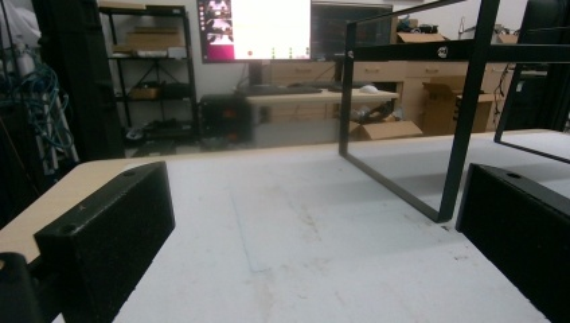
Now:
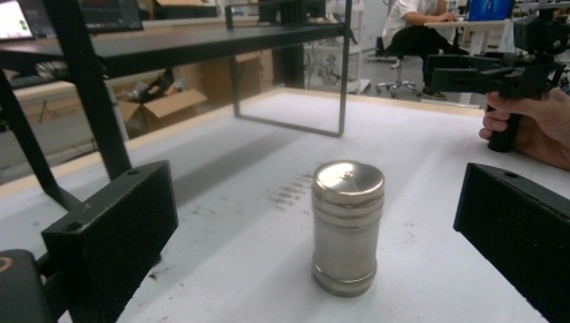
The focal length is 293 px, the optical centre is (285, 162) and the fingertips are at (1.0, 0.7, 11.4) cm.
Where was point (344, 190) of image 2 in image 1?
out of view
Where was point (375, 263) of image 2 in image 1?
out of view
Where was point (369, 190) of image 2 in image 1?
out of view
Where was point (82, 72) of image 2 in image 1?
[477, 53]
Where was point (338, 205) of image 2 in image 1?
out of view
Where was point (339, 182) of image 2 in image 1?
out of view
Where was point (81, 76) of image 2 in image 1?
[477, 55]
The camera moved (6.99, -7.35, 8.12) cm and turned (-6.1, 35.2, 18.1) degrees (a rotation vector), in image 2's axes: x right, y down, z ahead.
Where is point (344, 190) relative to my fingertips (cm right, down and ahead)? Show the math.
Same point in image 1: out of view, so can't triangulate
Depth by eye ≈ 15.4 cm
Right of the camera = (x - centre x) · depth / focal length = (344 - 285) · 15.4 / 293 = 3.1 cm
Down from the camera = (y - centre y) · depth / focal length = (190 - 162) · 15.4 / 293 = 1.5 cm
From the fingertips = (right, down, depth) - fingertips = (3.1, 1.5, 15.4) - (1.0, 0.7, 11.4) = (2.1, 0.8, 4.0) cm
Between the fingers? no
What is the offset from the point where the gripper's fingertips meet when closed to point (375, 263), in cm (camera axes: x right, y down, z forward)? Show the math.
Same point in image 1: out of view, so can't triangulate
Depth by eye ≈ 18.5 cm
Right of the camera = (x - centre x) · depth / focal length = (375 - 285) · 18.5 / 293 = 5.7 cm
Down from the camera = (y - centre y) · depth / focal length = (263 - 162) · 18.5 / 293 = 6.4 cm
From the fingertips = (right, down, depth) - fingertips = (5.7, 6.4, 18.5) - (1.0, 0.7, 11.4) = (4.7, 5.7, 7.1) cm
Between the fingers? no
